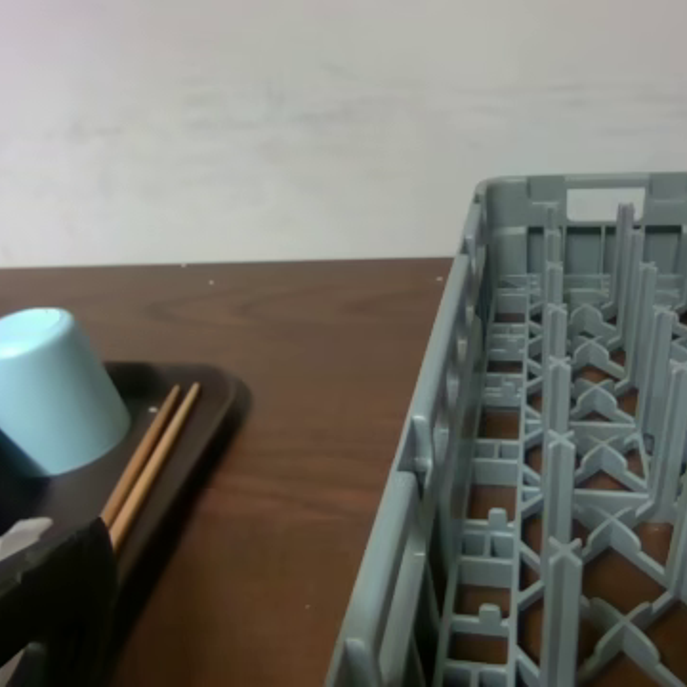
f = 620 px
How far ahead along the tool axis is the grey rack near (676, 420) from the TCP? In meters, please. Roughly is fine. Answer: 0.17
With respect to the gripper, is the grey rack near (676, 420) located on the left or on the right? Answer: right
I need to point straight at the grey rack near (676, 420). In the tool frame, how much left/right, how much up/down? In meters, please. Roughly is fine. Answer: 0.12 right, 0.08 down
